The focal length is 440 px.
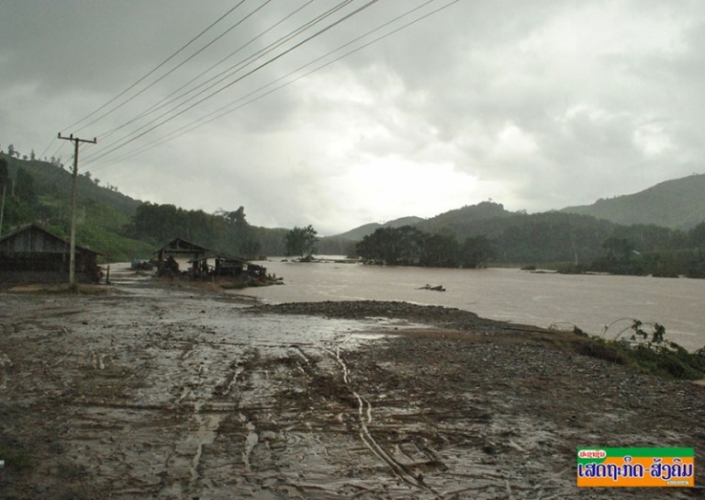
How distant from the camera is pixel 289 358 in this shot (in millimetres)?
10516

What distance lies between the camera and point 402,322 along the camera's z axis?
20.4 m

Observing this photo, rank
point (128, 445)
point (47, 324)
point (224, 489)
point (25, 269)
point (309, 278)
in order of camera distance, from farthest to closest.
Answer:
point (309, 278) → point (25, 269) → point (47, 324) → point (128, 445) → point (224, 489)

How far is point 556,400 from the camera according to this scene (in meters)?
7.71

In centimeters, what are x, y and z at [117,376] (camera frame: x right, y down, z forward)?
(-451, 242, 834)

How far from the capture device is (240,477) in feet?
15.1

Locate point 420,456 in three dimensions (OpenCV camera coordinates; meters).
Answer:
(0.83, 2.49, 5.27)

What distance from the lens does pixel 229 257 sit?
4812 centimetres

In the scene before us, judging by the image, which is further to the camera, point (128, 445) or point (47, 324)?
point (47, 324)

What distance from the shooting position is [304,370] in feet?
30.6

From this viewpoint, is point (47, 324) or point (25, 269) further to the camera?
point (25, 269)

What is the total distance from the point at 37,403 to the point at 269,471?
4.28 meters

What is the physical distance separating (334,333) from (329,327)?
59.5 inches

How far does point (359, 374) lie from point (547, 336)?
999 cm

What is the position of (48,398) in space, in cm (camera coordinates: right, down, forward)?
(-478, 233, 684)

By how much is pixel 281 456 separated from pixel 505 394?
15.1 ft

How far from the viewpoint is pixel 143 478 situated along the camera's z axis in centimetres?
447

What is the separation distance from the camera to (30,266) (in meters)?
31.2

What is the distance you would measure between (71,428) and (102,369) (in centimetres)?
346

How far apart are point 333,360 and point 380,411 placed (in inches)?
148

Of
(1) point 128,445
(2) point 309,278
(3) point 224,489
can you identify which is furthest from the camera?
(2) point 309,278

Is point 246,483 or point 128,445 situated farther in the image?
point 128,445

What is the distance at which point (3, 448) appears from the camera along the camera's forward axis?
4891 millimetres
